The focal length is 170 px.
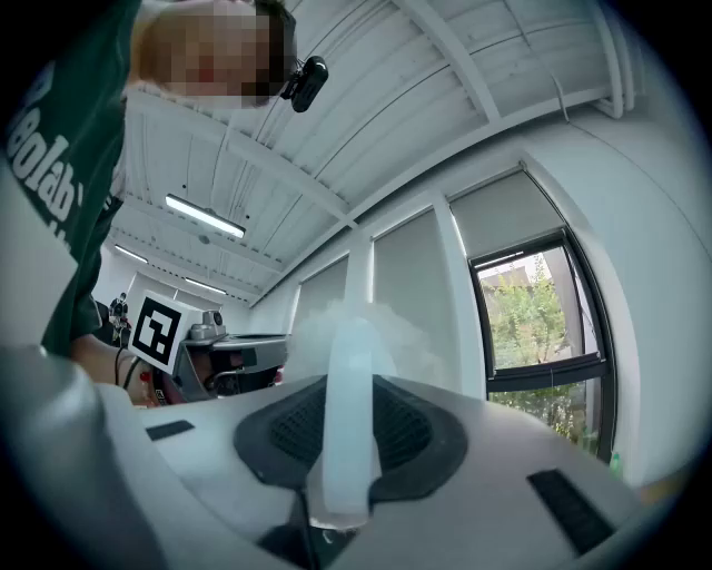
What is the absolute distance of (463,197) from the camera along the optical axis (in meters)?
1.164

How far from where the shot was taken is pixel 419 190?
4.247ft

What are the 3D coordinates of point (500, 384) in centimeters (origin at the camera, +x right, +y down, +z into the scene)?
(78.3, 52.6, 66.4)

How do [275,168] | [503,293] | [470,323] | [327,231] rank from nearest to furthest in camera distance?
1. [470,323]
2. [503,293]
3. [275,168]
4. [327,231]

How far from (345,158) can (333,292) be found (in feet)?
4.842

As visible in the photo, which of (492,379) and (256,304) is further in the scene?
(256,304)

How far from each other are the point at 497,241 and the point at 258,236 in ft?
9.416

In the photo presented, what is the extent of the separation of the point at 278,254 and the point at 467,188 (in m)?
2.798

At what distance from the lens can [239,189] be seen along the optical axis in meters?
1.571

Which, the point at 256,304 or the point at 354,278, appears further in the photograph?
the point at 256,304

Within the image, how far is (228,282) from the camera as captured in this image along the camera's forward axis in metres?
3.622

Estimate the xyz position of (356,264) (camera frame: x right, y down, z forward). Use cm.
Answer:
(1.0, -22.9, 164.9)

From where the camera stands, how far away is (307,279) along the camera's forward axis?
2798mm

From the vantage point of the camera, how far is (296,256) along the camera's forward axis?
8.574ft

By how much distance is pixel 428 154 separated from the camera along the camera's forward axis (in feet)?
3.540

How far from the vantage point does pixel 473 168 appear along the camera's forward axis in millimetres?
971

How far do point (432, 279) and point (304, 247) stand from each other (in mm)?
1957
